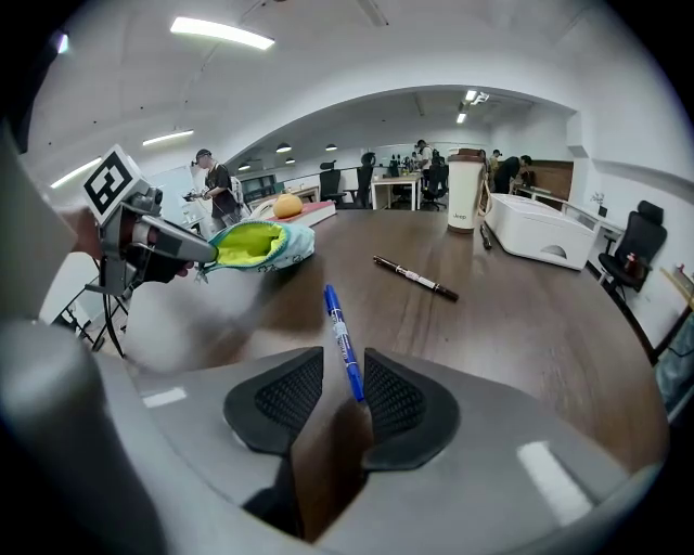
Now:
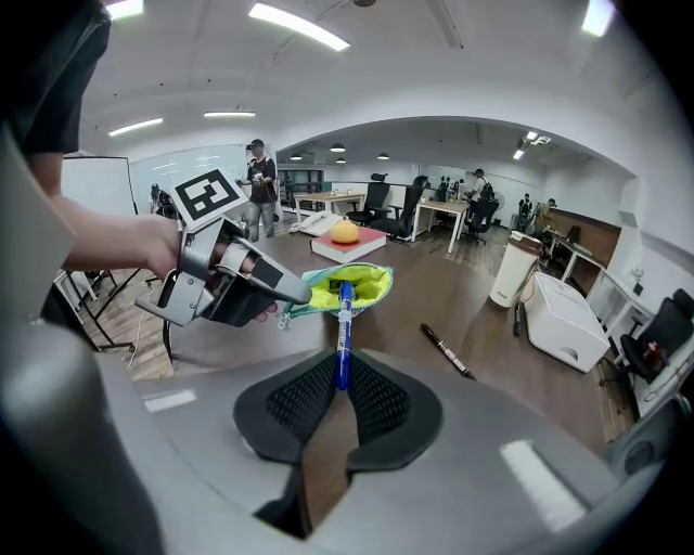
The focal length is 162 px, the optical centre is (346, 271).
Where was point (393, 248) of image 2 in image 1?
[343, 214]
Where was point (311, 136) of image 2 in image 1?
[254, 140]
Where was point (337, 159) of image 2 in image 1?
[286, 160]
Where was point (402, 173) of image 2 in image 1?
[352, 159]
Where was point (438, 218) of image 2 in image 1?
[396, 193]
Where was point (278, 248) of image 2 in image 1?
hidden
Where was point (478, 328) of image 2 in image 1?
[442, 250]
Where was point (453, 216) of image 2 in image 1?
[409, 187]
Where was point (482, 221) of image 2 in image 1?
[437, 187]
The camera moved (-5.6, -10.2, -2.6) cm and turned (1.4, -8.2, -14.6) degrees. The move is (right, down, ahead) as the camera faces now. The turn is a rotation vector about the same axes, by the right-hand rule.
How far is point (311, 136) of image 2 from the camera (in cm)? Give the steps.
In image 1: (254, 140)
Lens distortion: too large to triangulate
Depth ≈ 342.9 cm
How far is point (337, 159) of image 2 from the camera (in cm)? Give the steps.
In image 1: (286, 160)
Lens distortion: too large to triangulate
Depth ≈ 518.5 cm
